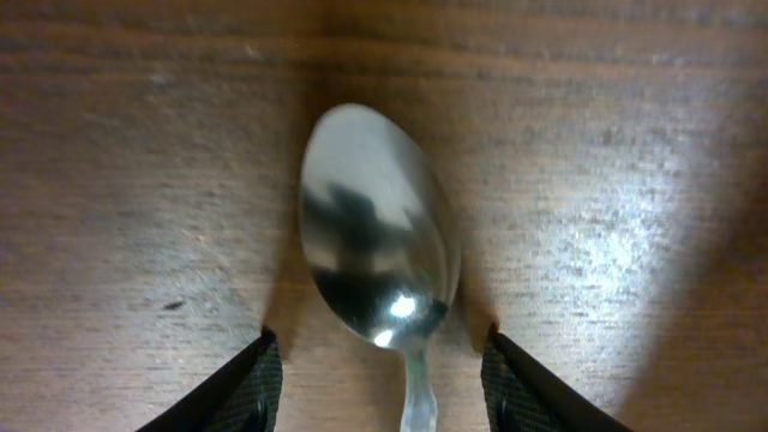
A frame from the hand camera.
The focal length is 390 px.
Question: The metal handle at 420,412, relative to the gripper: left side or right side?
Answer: Right

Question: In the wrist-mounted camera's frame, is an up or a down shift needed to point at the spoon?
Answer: Up

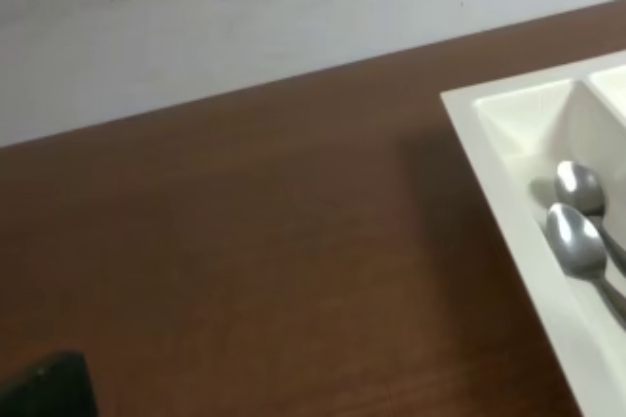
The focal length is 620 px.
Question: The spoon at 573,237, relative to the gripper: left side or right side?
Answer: Right

